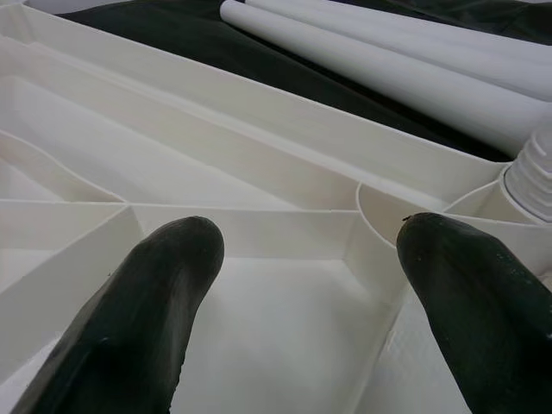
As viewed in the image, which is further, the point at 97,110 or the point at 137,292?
the point at 97,110

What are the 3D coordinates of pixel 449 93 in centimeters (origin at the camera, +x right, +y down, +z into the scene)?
(11.6, -7.6, 24.2)

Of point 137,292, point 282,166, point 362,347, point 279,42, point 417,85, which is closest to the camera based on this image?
point 137,292

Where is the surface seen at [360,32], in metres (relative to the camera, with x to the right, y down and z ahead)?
(0.073, -0.159, 0.324)

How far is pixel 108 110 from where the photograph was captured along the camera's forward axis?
25.5 cm

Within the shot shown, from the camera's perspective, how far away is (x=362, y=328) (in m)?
0.15

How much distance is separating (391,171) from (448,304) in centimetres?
13.6

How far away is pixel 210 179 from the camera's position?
210 mm

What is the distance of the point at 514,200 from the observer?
164 millimetres

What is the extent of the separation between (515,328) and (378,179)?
155 millimetres

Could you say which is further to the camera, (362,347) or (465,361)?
(362,347)

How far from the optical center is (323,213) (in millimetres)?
156

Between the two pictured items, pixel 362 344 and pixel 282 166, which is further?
pixel 282 166

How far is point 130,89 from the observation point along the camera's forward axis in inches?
9.54

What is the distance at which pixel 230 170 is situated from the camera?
214 millimetres

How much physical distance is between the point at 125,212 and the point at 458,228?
0.13 meters

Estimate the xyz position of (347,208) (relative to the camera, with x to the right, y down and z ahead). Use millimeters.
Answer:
(34, 2, 179)

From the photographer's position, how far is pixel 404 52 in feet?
0.96

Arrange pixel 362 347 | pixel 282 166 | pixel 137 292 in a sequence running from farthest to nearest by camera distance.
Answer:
pixel 282 166
pixel 362 347
pixel 137 292

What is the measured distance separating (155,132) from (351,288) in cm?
16.3

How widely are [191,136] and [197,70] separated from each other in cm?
5.3

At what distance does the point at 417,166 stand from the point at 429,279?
0.12 meters

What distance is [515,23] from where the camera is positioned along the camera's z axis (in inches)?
15.68
